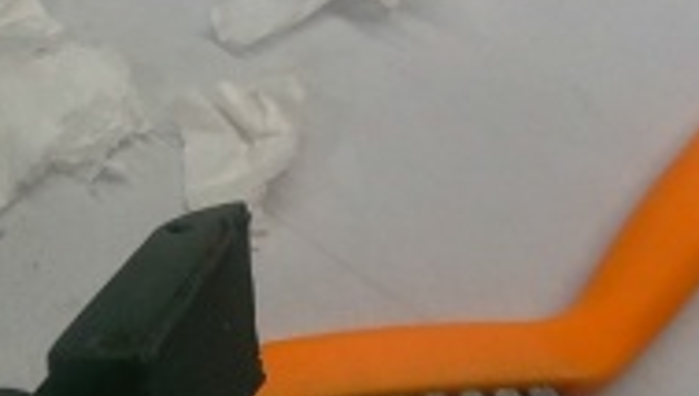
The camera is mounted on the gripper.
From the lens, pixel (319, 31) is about 24.8 centimeters away.
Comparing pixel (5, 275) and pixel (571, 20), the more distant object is pixel (571, 20).
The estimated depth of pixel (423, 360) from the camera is 17.2 centimeters.
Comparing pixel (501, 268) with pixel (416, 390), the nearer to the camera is pixel (416, 390).
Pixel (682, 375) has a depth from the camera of 18.5 centimeters.
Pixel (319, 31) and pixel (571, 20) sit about 7.8 centimeters from each other.
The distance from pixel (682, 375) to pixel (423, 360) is 6.6 centimeters.
